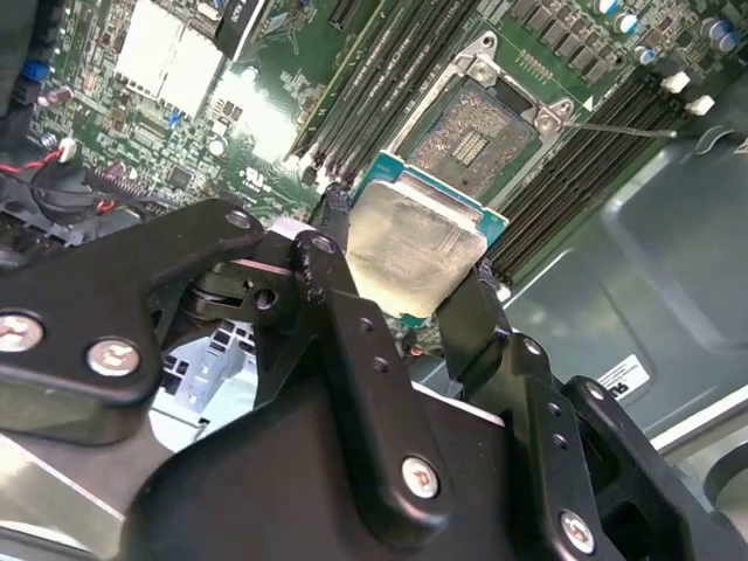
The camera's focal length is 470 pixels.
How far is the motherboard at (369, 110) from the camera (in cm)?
25.2
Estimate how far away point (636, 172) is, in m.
0.272
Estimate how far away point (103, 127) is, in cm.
26.3
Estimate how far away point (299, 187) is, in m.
0.282
